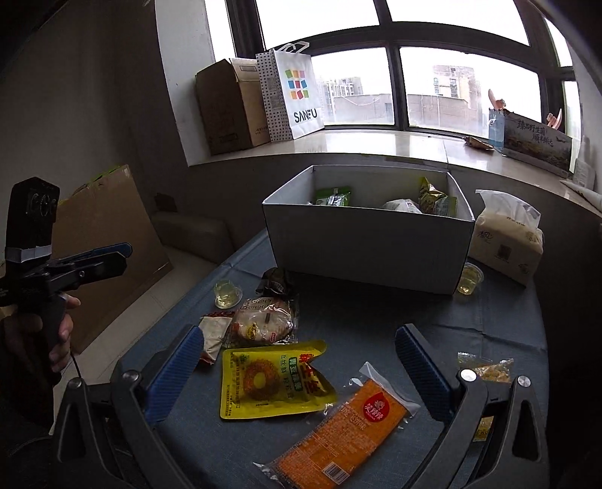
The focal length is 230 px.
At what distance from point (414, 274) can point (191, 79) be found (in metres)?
1.060

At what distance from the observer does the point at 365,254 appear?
0.301 m

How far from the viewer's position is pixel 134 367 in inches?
10.08

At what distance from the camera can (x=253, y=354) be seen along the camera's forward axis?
0.802 ft

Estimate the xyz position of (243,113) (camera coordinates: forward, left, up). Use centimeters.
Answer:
(71.3, 19.7, 54.4)

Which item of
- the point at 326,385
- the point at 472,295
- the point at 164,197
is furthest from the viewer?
the point at 164,197

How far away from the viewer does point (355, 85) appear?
0.810 m

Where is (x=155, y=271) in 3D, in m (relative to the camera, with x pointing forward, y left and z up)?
(0.830, 0.580, -0.045)

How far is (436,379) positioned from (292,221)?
0.921ft

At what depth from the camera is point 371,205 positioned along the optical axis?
1.491 feet

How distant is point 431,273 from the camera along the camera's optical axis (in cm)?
27.1

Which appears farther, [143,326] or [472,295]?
[143,326]

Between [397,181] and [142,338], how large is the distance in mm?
539

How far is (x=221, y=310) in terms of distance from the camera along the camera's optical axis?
0.334 meters

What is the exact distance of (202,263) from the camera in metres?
0.927

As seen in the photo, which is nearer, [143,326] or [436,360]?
[436,360]

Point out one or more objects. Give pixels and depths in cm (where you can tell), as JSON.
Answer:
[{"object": "tissue pack", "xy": [507, 241]}, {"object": "white box", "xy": [368, 245], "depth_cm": 29.0}]

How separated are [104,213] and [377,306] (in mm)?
886
